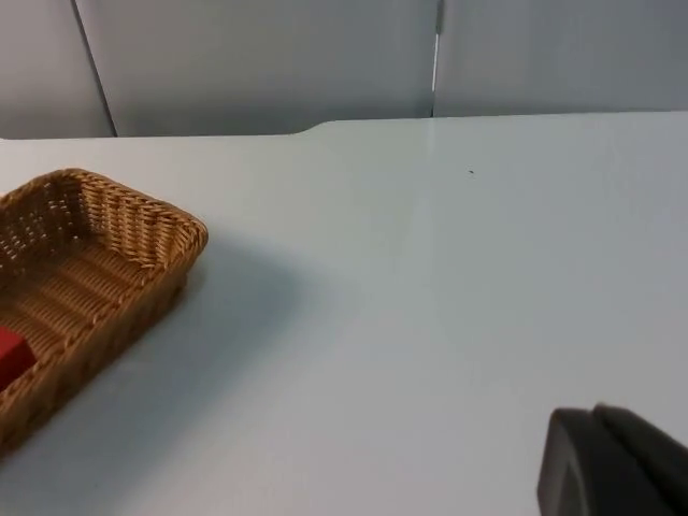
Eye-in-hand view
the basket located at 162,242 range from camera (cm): 57.0
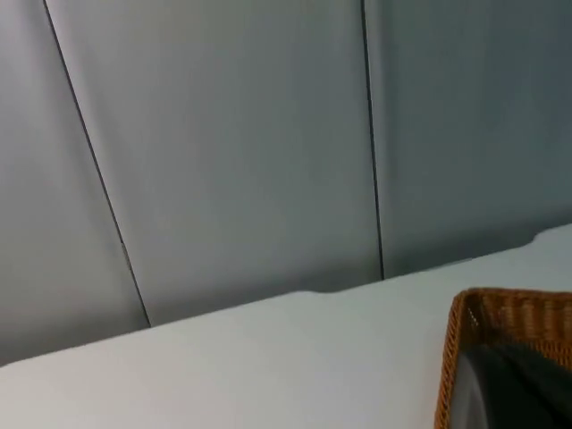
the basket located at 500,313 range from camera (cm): 68.9
